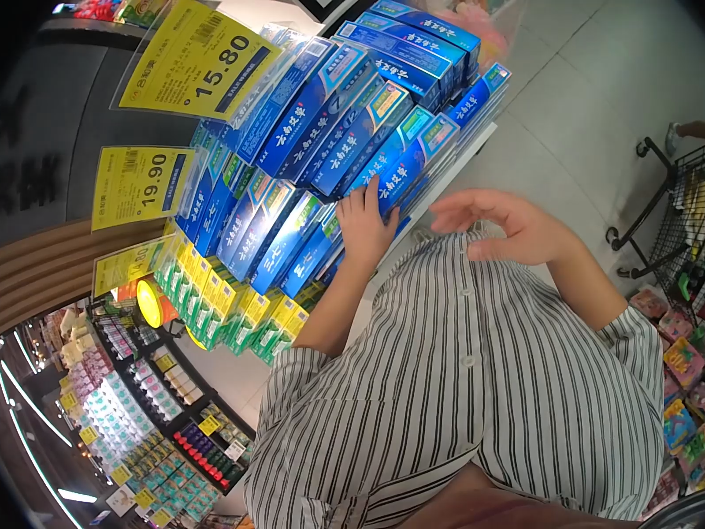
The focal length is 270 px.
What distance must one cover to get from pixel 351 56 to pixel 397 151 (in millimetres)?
199

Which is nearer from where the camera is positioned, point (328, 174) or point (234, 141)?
point (234, 141)

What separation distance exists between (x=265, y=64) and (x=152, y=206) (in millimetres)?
313

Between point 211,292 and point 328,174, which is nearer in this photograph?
point 328,174

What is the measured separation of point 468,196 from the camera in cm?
22.7

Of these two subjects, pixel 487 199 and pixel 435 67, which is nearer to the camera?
pixel 487 199

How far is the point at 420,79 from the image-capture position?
0.344 m

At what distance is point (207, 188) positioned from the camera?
44.2 centimetres

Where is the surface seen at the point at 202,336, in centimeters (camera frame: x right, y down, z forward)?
(-36.4, 16.7, 56.2)

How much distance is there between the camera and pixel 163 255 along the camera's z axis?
1.740 ft

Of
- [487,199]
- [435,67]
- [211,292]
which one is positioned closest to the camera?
[487,199]

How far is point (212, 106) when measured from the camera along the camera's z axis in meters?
0.301

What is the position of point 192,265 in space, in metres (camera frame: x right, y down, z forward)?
(-0.348, -0.001, 0.513)

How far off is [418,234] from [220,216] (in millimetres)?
942

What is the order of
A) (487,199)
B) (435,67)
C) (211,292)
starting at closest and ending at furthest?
(487,199) < (435,67) < (211,292)

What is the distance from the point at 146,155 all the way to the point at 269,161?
0.223 m

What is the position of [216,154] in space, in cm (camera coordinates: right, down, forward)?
(-24.9, -19.9, 41.5)

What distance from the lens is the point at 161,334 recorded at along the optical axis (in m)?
2.205

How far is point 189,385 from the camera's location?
7.227 feet

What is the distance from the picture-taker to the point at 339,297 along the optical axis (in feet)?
1.410

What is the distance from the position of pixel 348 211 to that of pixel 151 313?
626 mm

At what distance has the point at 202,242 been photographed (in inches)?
18.84

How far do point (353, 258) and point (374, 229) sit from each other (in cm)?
5.8
